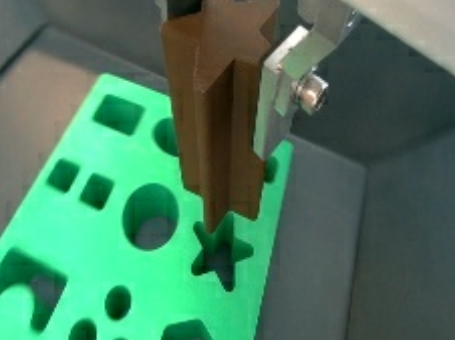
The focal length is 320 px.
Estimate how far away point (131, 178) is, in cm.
30.9
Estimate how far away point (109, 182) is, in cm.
31.2
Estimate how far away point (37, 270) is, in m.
0.298
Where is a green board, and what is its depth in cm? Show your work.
Position in the image: (73, 292)
Opposite edges: (19, 209), (259, 303)
Apparent span = √((259 - 19)² + (303 - 209)²) = 258 px
Real span ≈ 22.7 cm
Distance from the camera = focal length × real span / apparent span = 320 × 22.7 / 258 = 28.2 cm
